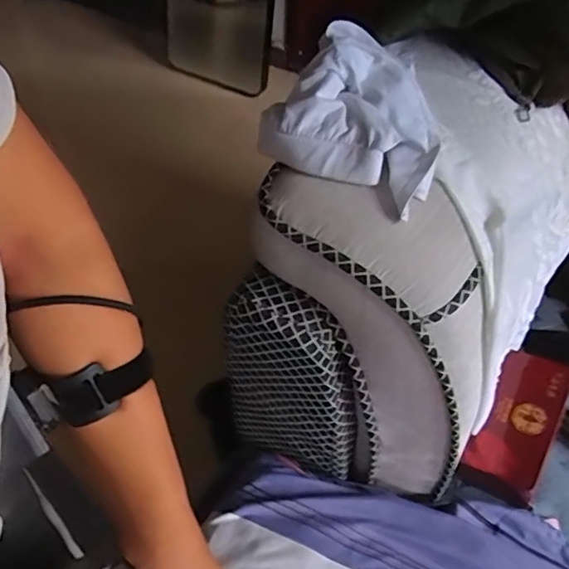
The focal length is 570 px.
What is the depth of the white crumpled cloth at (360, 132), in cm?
61.1
